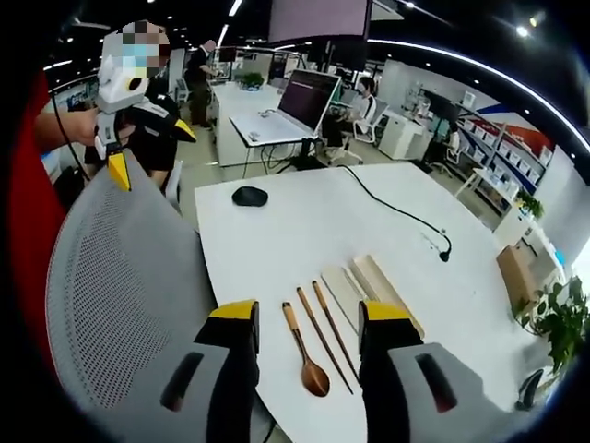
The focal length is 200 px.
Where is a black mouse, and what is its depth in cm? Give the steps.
Pixel: (249, 196)
Opposite edges: (232, 196), (267, 196)
Apparent span = 267 - 232 = 35 px
Actual span: about 9.8 cm
Depth = focal length * actual span / apparent span = 200 * 9.8 / 35 = 56.0 cm
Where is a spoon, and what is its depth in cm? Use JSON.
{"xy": [316, 382], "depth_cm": 22.3}
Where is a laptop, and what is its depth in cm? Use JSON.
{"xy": [296, 120], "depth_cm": 74.9}
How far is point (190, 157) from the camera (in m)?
2.200
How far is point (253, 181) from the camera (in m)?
0.614
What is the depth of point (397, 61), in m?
4.226
